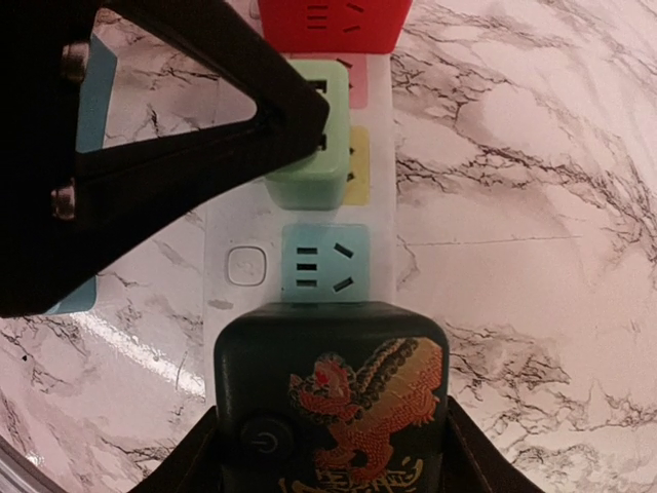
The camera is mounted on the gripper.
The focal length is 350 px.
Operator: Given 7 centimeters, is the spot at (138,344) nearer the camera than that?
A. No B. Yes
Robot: A.
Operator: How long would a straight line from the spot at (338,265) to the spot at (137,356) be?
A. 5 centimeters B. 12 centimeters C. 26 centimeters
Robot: B.
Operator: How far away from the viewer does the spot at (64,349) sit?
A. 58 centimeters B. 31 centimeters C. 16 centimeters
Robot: C.
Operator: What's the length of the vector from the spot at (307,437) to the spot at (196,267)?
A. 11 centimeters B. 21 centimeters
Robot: A.
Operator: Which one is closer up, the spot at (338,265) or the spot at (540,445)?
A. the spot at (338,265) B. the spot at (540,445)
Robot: A.
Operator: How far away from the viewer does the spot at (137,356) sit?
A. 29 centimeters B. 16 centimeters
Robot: B.
